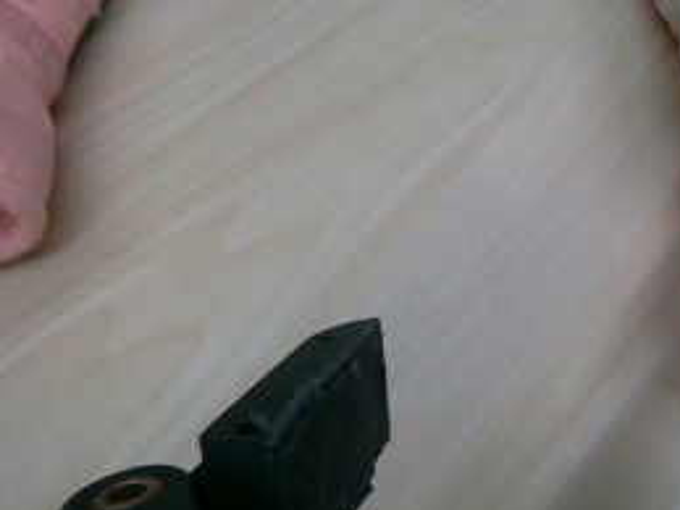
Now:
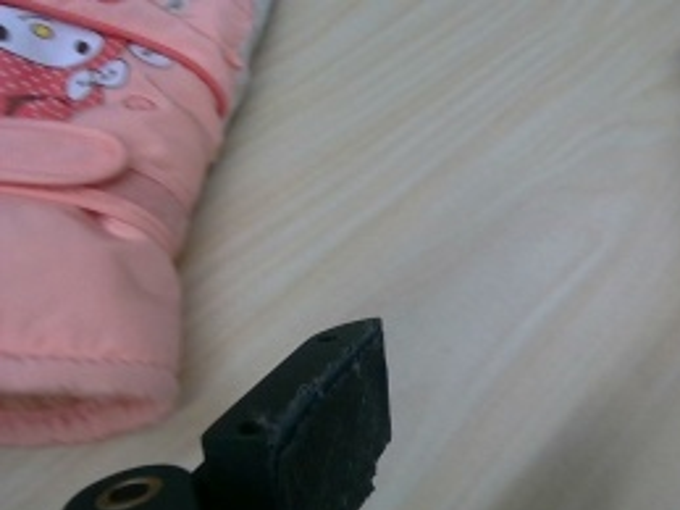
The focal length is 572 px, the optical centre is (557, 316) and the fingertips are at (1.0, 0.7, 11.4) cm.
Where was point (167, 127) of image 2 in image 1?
out of view
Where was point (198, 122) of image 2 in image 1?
out of view
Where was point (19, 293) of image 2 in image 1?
out of view
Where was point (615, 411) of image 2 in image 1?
[512, 241]
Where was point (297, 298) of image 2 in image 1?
[189, 145]
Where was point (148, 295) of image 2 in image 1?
[11, 118]
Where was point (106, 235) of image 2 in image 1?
out of view
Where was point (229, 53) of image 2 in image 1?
out of view
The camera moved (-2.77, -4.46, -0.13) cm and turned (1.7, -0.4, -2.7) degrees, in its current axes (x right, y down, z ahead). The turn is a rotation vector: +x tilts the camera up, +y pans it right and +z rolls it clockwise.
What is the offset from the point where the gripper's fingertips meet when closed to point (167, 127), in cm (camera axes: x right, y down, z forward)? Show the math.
Match in image 1: out of view, so can't triangulate
Depth by eye ≈ 15.8 cm
Right of the camera = (x - centre x) · depth / focal length = (167 - 557) · 15.8 / 572 = -10.8 cm
Down from the camera = (y - centre y) · depth / focal length = (127 - 316) · 15.8 / 572 = -5.2 cm
Offset = (right, down, depth) - fingertips = (-10.8, -5.2, 15.8) - (1.0, 0.7, 11.4) = (-11.8, -5.9, 4.4) cm
Would the fingertips close on that exact spot? no
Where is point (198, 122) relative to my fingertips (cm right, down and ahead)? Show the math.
Match in image 1: out of view, so can't triangulate
Depth by eye ≈ 16.6 cm
Right of the camera = (x - centre x) · depth / focal length = (198 - 557) · 16.6 / 572 = -10.4 cm
Down from the camera = (y - centre y) · depth / focal length = (122 - 316) · 16.6 / 572 = -5.6 cm
Offset = (right, down, depth) - fingertips = (-10.4, -5.6, 16.6) - (1.0, 0.7, 11.4) = (-11.4, -6.3, 5.2) cm
Would the fingertips close on that exact spot? no
